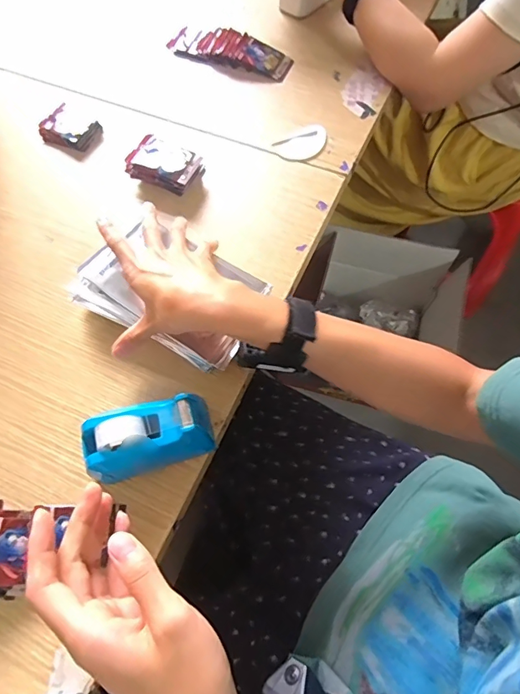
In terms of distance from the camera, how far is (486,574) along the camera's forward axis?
14.71 inches

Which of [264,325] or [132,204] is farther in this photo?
[132,204]

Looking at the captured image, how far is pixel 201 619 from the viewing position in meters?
0.258

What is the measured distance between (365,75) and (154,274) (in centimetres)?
46.7

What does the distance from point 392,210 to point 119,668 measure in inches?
40.66

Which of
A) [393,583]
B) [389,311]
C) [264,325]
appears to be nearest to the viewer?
[264,325]

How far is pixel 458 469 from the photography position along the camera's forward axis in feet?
1.732

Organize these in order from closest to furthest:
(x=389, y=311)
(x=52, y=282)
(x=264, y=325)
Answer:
(x=264, y=325)
(x=52, y=282)
(x=389, y=311)

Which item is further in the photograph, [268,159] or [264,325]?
[268,159]

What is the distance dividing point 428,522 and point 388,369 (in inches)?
8.07

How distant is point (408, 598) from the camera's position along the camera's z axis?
431 millimetres

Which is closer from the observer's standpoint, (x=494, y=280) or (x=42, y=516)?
(x=42, y=516)

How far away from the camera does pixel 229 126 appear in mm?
633

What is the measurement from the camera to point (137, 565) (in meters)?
0.266

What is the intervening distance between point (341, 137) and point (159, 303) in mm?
366

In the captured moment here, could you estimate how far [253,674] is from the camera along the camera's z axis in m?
0.465

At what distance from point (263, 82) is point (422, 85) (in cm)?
22.4

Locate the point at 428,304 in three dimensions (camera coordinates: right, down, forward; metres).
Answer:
(0.460, -0.118, 1.193)

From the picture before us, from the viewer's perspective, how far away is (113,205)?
0.554 meters

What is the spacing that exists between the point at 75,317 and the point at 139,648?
349mm

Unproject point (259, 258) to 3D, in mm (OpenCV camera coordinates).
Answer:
(0, -103, 515)

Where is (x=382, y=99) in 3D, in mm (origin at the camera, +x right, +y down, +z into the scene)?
(173, -348, 613)

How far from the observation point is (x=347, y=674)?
43.3 cm
